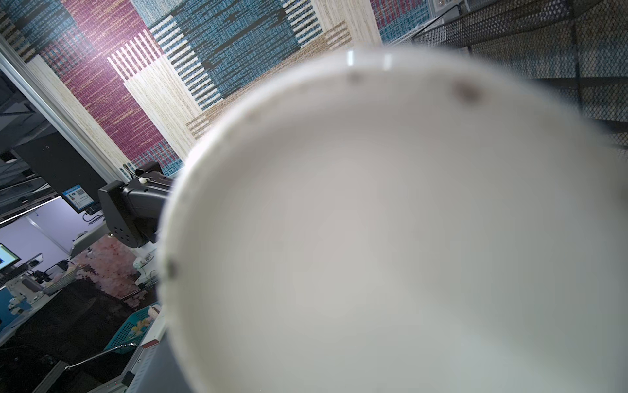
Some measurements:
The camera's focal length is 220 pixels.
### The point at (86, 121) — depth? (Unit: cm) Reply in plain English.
It's roughly 62 cm from the lens.

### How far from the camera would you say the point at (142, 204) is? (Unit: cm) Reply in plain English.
35 cm or so.

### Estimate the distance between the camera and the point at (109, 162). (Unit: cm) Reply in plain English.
Approximately 67 cm.

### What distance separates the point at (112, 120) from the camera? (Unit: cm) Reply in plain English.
The camera is 62 cm from the point at (112, 120).

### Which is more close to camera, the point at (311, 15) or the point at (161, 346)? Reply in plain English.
It's the point at (311, 15).

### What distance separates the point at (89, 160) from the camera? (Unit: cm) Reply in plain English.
It's 64 cm away.

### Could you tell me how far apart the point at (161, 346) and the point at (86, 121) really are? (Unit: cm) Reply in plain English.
It comes to 67 cm.

